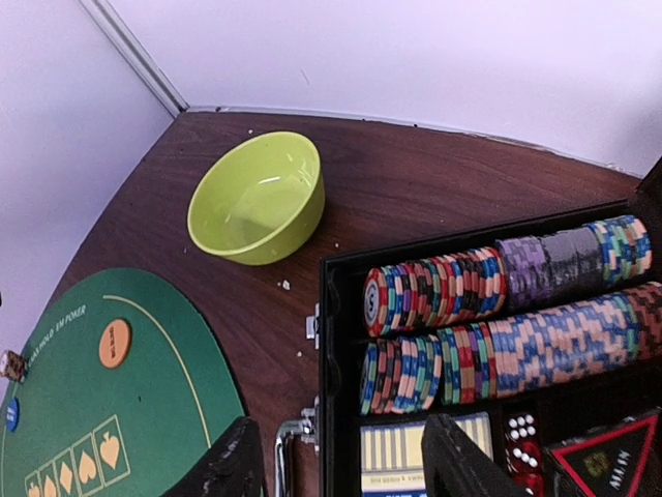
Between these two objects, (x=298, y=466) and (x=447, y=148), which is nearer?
(x=298, y=466)

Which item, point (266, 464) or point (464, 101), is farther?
point (464, 101)

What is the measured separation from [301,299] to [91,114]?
463 mm

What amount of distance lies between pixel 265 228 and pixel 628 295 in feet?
0.838

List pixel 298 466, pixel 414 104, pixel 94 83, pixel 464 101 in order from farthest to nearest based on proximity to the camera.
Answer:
pixel 94 83 > pixel 414 104 > pixel 464 101 > pixel 298 466

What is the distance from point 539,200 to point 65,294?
1.757 ft

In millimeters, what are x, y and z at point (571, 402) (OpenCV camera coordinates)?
(117, 77, 135)

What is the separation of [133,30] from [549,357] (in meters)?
0.616

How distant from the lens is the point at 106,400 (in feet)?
0.846

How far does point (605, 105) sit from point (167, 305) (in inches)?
15.26

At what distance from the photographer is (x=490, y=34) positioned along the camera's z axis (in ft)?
0.645

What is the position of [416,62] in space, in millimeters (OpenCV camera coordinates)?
(66, -149, 255)

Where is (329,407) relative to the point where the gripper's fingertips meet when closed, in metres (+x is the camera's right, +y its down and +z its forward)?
(-0.005, 0.027, 0.073)

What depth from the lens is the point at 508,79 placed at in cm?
21.9

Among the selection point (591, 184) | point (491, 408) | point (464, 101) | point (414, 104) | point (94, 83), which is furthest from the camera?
point (94, 83)

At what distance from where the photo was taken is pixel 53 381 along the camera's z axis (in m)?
0.298

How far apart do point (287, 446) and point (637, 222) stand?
0.241 metres

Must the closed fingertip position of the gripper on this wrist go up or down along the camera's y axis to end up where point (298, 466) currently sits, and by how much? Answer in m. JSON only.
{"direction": "down", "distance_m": 0.080}

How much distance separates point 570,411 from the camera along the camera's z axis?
0.133m

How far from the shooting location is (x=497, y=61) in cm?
21.1

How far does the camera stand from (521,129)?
0.247m

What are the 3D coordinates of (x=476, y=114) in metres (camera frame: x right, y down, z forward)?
(0.117, -0.109, 0.263)

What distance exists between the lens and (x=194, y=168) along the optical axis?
0.389 m

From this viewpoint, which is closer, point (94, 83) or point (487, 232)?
point (487, 232)

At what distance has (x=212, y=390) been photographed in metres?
0.230

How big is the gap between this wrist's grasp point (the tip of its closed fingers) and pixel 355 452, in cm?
8.3

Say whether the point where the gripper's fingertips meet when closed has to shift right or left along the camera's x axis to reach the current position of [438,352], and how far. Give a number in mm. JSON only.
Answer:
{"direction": "right", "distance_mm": 47}
